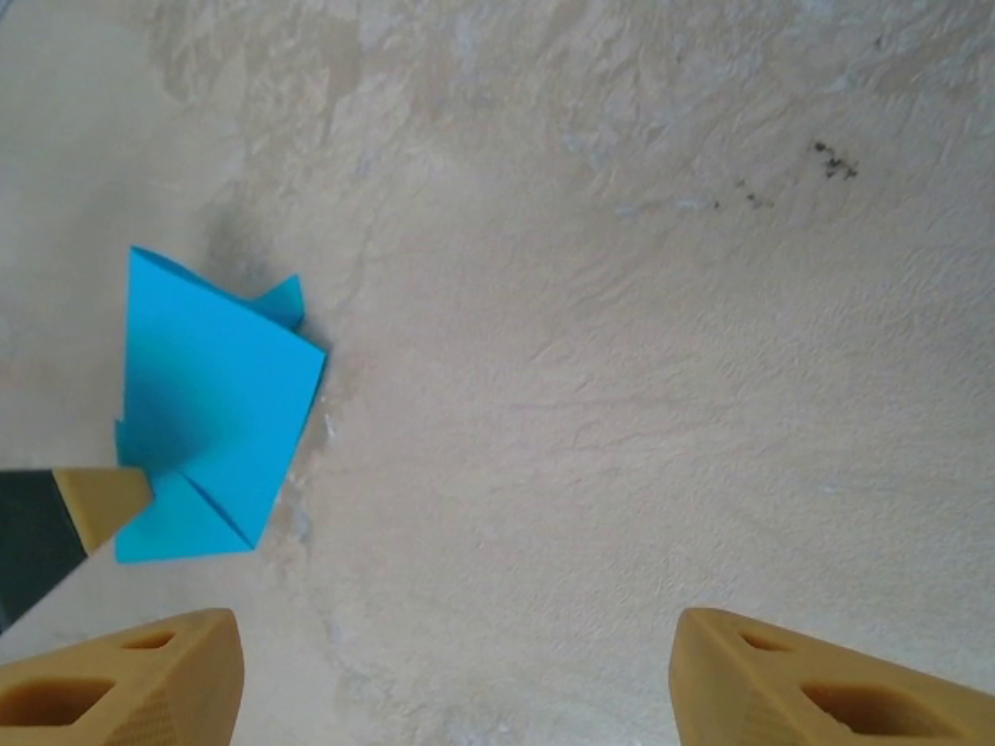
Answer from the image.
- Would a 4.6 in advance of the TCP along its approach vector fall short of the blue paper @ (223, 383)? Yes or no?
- yes
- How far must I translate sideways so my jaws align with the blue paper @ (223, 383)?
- 0.099 m to the left
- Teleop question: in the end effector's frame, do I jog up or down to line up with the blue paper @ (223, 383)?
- down
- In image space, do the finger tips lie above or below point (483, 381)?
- below
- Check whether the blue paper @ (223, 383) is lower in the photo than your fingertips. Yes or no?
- no
